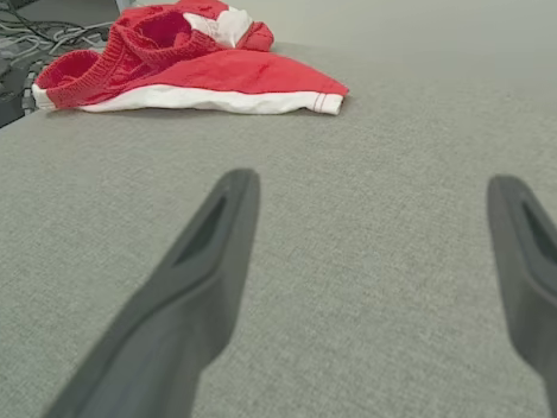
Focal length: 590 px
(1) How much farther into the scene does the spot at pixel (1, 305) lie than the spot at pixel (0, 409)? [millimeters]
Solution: 50 millimeters
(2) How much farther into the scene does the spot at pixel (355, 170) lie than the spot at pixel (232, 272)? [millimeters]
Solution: 257 millimeters
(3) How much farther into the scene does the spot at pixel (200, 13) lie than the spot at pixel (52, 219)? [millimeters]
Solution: 100 millimeters
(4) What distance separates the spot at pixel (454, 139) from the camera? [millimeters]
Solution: 359 millimeters
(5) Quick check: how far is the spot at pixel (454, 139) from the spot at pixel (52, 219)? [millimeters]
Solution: 251 millimeters
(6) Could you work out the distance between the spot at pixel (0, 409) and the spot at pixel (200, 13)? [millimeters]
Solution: 321 millimeters
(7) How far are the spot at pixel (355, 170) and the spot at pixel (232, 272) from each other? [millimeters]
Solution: 265 millimeters
